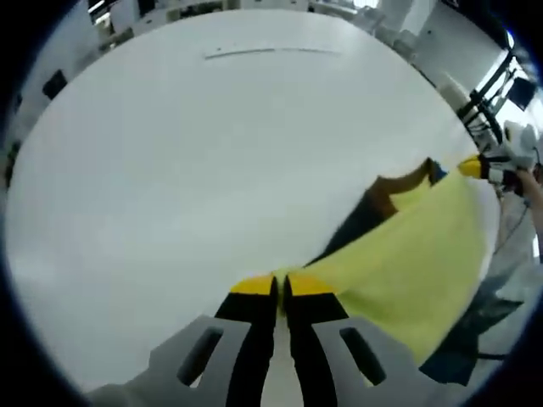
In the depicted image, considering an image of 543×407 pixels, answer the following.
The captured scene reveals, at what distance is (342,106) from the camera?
0.672 ft

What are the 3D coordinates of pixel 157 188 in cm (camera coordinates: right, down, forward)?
(-11.1, -0.8, 13.6)

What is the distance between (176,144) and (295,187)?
12.5 centimetres

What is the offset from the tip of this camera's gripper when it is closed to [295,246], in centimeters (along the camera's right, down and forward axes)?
(1.5, -1.3, 1.1)

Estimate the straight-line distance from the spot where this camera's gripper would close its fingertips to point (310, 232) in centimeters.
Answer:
3.9

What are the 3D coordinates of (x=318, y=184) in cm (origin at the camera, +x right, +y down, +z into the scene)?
(3.4, -1.2, 15.6)

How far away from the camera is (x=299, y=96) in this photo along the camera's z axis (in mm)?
200

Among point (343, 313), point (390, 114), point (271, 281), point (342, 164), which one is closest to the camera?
point (343, 313)

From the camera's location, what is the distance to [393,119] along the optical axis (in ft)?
0.71

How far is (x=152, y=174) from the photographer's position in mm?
140

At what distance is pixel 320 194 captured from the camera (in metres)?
0.15

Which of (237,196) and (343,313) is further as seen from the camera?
(237,196)

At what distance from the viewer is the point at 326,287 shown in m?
0.09

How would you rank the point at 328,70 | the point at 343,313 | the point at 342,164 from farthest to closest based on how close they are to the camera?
1. the point at 328,70
2. the point at 342,164
3. the point at 343,313

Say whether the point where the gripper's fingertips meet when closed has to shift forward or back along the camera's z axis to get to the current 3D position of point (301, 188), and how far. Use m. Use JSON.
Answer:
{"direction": "forward", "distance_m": 0.029}

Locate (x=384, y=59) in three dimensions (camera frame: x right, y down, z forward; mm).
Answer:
(315, -414, 347)

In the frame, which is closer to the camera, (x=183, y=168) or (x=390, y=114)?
(x=183, y=168)

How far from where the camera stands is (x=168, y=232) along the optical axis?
4.90 inches

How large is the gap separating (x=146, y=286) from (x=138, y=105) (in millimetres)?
233

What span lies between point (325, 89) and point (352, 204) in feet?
0.56

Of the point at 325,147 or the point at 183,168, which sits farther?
the point at 325,147

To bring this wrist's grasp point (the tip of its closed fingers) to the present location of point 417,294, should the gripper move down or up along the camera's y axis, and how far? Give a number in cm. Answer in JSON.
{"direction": "down", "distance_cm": 4.2}

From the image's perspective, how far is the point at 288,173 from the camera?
6.18 inches

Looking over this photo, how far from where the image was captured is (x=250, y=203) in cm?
14.3

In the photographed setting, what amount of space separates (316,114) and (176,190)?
0.17m

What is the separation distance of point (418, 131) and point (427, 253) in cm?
21.3

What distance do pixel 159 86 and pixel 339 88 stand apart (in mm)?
276
